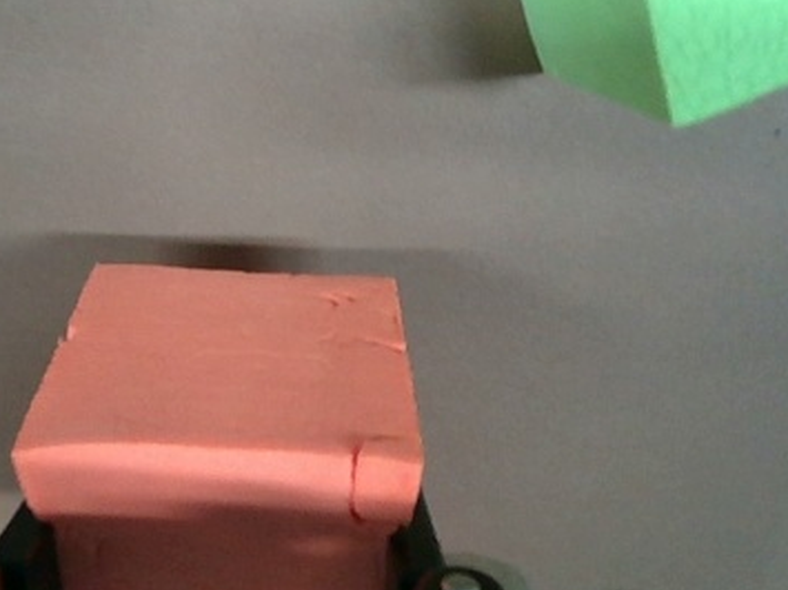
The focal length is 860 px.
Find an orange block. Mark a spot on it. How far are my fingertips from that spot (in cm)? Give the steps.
Where the fingertips would meet: at (230, 534), depth ~ 16.4 cm
Orange block: at (220, 460), depth ~ 12.5 cm
Ahead = object depth - fingertip depth = 12.5 - 16.4 = -3.9 cm
Right of the fingertips ~ 0.1 cm
Down from the fingertips ~ -2.6 cm
Distance = sqrt(ahead**2 + right**2 + down**2) = sqrt((-3.9)**2 + 0.1**2 + (-2.6)**2) = 4.7 cm
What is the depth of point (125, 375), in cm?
14.0
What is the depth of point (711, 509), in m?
0.245
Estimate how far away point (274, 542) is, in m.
0.130
